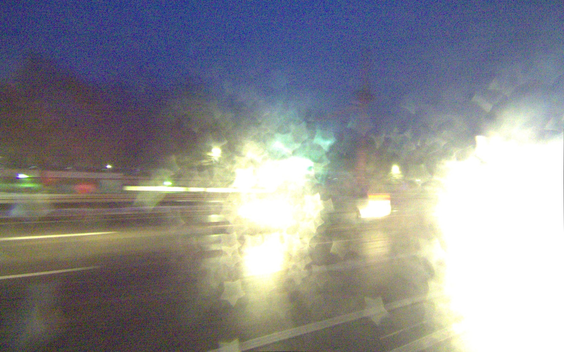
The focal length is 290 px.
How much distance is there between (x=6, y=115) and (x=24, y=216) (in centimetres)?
1590

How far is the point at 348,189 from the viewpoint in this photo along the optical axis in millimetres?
9240

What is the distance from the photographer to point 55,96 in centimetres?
3263

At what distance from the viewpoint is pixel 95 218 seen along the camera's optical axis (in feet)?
33.6

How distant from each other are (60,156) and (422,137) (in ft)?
162

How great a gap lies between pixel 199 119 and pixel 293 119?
9.97 metres

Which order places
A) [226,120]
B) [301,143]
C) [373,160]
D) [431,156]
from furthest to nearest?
1. [431,156]
2. [373,160]
3. [301,143]
4. [226,120]

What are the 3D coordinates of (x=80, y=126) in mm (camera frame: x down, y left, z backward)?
(-6110, 25248, -35838)

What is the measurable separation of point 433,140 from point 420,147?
2.64 meters

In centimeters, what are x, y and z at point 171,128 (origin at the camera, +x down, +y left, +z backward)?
(-609, 1431, -3660)

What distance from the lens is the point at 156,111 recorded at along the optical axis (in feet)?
118

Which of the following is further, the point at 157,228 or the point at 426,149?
the point at 426,149

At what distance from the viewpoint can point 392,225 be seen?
9275 millimetres

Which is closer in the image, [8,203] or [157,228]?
[157,228]

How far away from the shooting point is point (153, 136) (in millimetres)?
34914

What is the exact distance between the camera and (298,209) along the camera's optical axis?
7659mm

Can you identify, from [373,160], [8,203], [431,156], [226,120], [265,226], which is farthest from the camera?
[431,156]

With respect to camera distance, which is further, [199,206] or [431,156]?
[431,156]

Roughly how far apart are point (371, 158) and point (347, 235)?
3136cm

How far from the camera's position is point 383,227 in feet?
29.7

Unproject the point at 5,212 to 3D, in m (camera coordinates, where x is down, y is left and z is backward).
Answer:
(1.12, 9.32, -9.68)

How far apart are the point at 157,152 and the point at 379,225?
3419 cm

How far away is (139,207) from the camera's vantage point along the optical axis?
11628 mm
